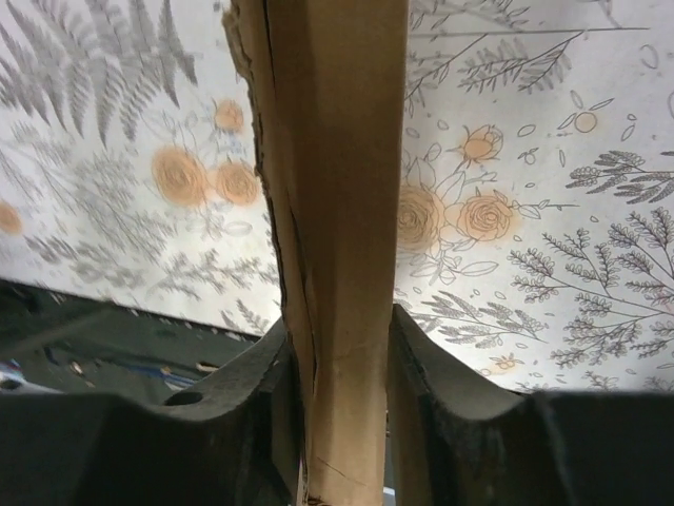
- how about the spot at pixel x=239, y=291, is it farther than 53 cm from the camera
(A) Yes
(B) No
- (B)
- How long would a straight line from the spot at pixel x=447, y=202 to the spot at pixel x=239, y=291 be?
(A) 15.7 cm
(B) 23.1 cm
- (A)
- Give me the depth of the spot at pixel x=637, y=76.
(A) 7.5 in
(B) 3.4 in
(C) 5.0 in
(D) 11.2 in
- (A)
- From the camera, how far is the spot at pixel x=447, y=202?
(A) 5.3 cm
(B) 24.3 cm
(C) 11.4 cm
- (B)
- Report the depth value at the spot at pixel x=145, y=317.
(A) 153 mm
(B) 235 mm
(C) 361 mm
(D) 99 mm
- (C)
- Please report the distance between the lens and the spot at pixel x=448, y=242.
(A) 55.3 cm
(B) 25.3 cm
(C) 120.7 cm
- (B)
